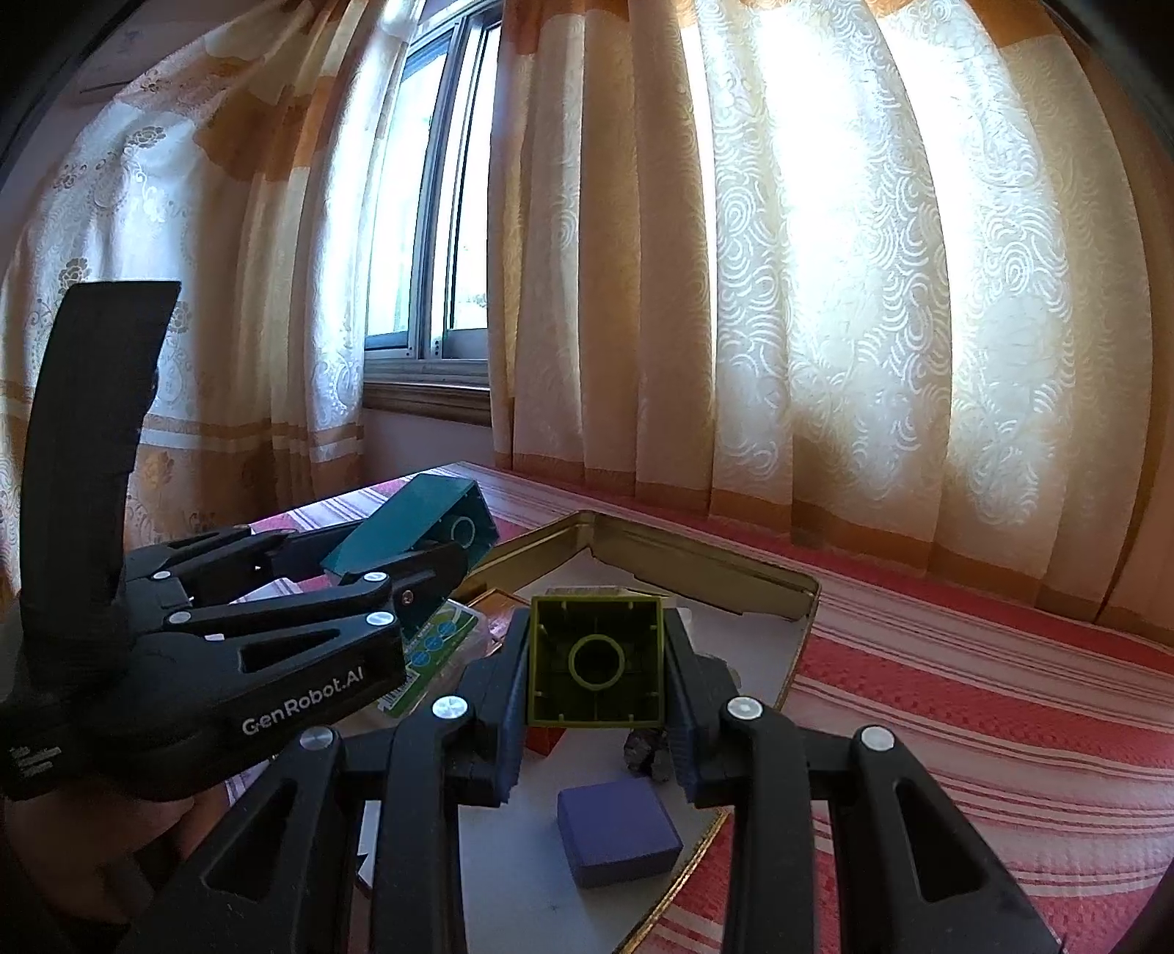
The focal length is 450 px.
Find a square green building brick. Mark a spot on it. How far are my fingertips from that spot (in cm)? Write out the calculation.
Where the fingertips would meet: at (597, 629), depth ≈ 12.9 cm
Square green building brick: at (596, 650), depth ≈ 10.3 cm
Forward = object depth - fingertip depth = 10.3 - 12.9 = -2.6 cm
Right of the fingertips ≈ 0.0 cm
Down from the fingertips ≈ -0.2 cm
Straight-line distance = √(forward² + right² + down²) = √((-2.6)² + 0.0² + (-0.2)²) = 2.6 cm
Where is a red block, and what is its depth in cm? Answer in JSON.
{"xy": [540, 740], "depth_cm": 19.0}
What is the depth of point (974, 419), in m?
0.314
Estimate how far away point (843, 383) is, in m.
0.392
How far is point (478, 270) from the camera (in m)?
0.824
